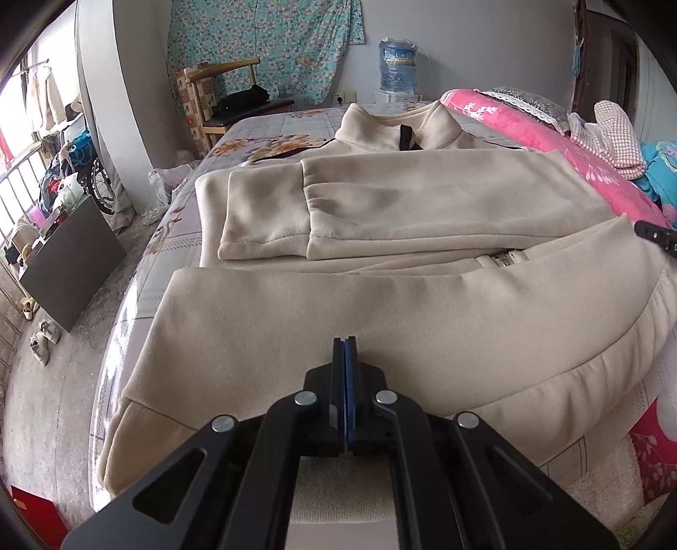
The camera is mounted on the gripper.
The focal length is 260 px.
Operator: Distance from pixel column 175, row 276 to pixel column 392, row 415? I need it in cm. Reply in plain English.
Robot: Measured point to point, pixel column 392, row 415 and pixel column 175, row 276 are 15 cm apart.
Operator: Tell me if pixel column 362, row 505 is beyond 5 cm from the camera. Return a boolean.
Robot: True
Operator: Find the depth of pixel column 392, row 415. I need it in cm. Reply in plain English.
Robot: The distance between the lens and pixel column 392, row 415 is 7 cm.
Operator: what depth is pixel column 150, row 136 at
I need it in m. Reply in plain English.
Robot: Measured from the camera, pixel column 150, row 136 is 1.02 m away.
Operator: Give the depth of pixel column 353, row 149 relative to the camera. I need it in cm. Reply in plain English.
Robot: In camera coordinates, pixel column 353, row 149 has a depth of 29 cm.
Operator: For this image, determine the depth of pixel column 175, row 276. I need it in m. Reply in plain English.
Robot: The range from the camera to pixel column 175, row 276 is 0.14 m.
